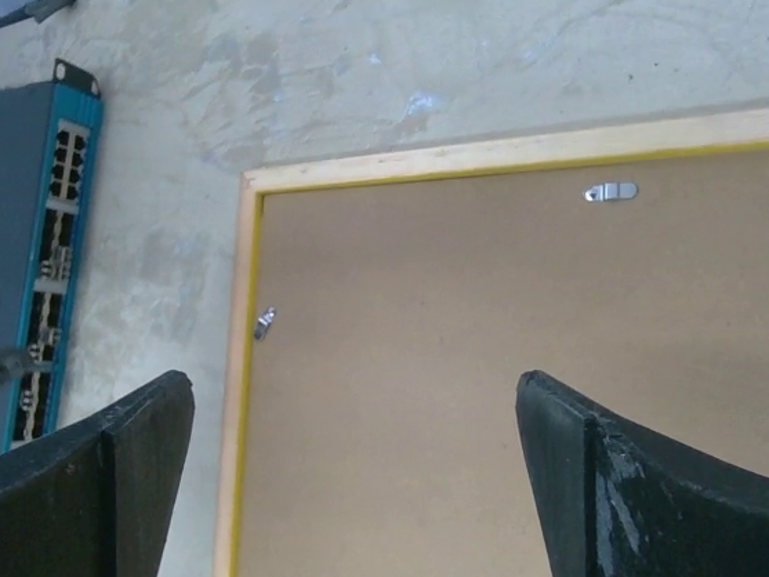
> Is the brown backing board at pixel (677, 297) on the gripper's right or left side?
Right
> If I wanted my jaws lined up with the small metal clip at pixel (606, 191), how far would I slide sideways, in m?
0.121 m to the right
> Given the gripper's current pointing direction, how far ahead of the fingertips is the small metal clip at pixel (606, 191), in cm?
14.9 cm
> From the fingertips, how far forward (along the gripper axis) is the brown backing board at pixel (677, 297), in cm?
9.7 cm
